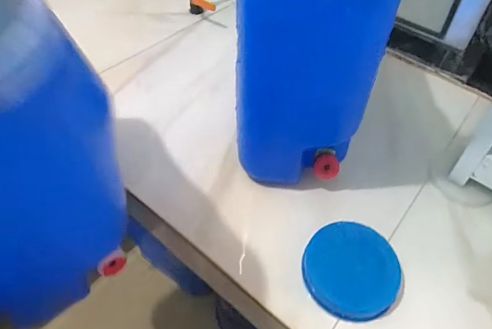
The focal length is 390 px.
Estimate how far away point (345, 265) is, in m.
0.49
